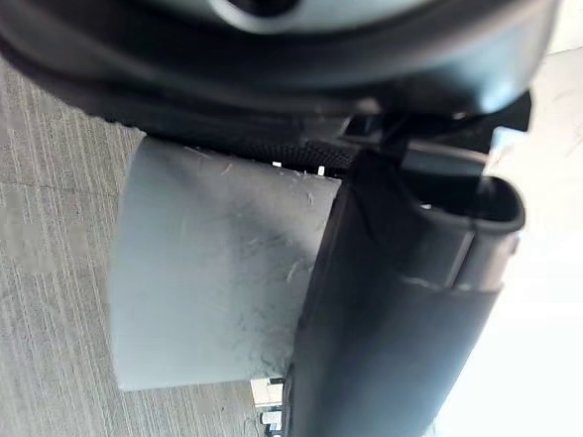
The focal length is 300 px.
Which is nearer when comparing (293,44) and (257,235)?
(293,44)

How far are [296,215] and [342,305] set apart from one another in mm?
36

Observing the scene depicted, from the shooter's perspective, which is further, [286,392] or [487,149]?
[286,392]

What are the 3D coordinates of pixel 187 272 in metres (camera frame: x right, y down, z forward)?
(-0.028, 0.015, 0.083)

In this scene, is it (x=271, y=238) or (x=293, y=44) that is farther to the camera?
(x=271, y=238)

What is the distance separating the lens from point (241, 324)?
85mm

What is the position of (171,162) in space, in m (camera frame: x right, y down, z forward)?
(-0.033, -0.015, 0.086)

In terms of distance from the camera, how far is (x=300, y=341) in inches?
3.01

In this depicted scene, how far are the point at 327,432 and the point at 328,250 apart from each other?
0.044 metres

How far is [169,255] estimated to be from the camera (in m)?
0.083

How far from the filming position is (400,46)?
4.4cm

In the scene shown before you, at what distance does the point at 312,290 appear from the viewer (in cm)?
7.2

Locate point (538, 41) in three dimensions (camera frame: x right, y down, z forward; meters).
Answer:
(0.039, -0.028, 0.047)

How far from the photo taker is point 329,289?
64mm

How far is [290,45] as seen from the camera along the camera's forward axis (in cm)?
4.6

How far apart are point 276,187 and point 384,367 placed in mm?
56

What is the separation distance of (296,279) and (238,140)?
1.61 inches

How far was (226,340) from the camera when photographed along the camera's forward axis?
8.5 centimetres

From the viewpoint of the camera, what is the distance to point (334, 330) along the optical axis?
6.2 centimetres

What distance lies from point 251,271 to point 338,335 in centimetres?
3.3

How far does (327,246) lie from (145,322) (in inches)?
2.19
